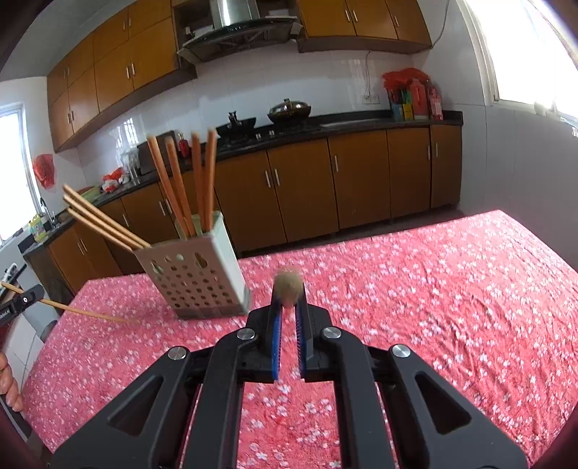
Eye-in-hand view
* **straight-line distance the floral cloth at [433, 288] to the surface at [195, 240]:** 0.33 meters
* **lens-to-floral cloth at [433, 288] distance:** 0.27 meters
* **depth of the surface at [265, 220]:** 1.49 meters
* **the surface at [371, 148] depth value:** 1.30 meters
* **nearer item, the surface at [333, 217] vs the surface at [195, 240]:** The surface at [195, 240]
